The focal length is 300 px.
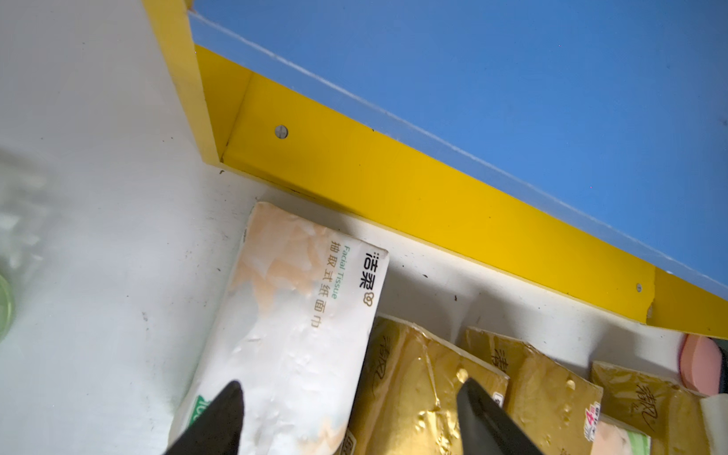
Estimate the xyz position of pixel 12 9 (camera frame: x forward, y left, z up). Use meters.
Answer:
(0.170, 0.214, 0.124)

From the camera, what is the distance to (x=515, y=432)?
0.074m

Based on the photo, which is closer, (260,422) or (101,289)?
(260,422)

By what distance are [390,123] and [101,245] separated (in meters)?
0.192

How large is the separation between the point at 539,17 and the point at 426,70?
68mm

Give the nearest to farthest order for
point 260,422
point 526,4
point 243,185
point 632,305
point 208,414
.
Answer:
point 208,414
point 526,4
point 260,422
point 243,185
point 632,305

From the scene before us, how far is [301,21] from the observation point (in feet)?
0.290

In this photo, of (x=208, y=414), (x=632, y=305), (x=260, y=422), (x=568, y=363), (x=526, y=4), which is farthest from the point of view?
(x=632, y=305)

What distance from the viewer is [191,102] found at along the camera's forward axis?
0.401 feet

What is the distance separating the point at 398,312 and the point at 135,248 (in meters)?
0.193

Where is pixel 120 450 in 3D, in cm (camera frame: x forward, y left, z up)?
(17.3, 14.5, -12.4)

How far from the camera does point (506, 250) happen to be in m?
0.287

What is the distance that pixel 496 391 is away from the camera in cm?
19.4

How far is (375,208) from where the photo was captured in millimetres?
239

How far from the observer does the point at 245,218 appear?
0.210 meters

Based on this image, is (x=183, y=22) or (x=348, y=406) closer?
(x=183, y=22)

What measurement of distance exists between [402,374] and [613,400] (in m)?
0.267

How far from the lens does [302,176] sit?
0.716 feet

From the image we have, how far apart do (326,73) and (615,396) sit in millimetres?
387

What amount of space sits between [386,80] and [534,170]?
2.69 inches

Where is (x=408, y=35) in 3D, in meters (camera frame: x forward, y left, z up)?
(0.103, -0.015, 0.062)

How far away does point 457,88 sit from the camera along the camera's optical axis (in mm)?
109

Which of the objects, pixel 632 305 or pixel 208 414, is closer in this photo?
pixel 208 414
